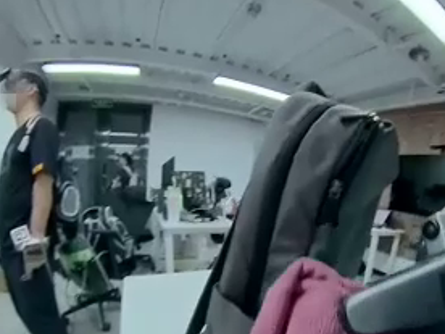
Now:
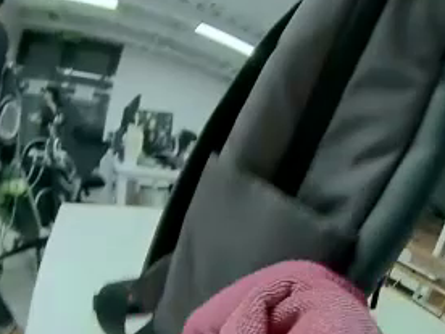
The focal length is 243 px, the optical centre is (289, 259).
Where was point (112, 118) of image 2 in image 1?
[152, 173]
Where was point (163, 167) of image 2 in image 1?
[203, 219]
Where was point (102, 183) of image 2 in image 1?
[151, 236]
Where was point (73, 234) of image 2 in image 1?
[140, 301]
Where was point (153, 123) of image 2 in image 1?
[189, 182]
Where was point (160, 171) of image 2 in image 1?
[200, 224]
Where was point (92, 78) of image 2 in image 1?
[129, 136]
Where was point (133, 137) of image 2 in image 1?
[173, 198]
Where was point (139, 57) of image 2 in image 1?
[168, 112]
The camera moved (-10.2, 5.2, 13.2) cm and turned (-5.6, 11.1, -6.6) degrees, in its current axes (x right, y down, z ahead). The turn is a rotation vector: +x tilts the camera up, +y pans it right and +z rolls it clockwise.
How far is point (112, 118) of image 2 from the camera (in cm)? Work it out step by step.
Match in image 1: (152, 173)
Lens distortion: too large to triangulate
Depth ≈ 344.1 cm
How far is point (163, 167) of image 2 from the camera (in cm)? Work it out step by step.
Match in image 1: (203, 219)
Lens distortion: too large to triangulate
Depth ≈ 162.5 cm
